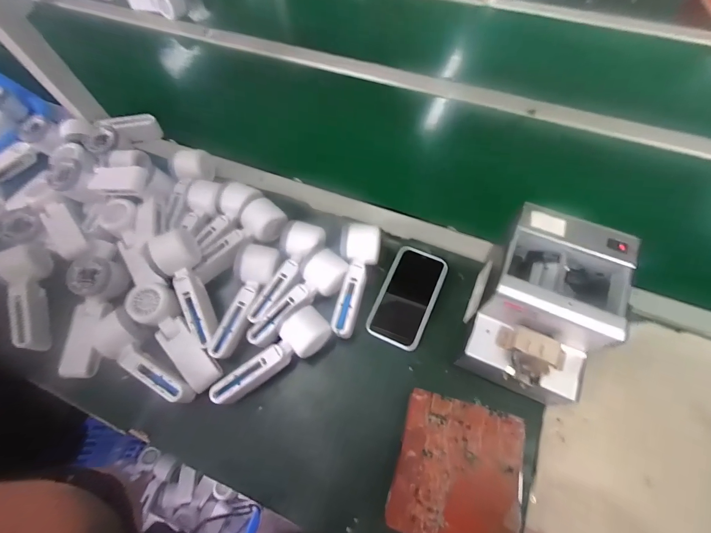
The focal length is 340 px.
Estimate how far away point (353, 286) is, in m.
0.45
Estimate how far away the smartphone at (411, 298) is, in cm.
49.4
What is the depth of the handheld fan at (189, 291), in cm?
46.0
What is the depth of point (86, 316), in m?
0.45
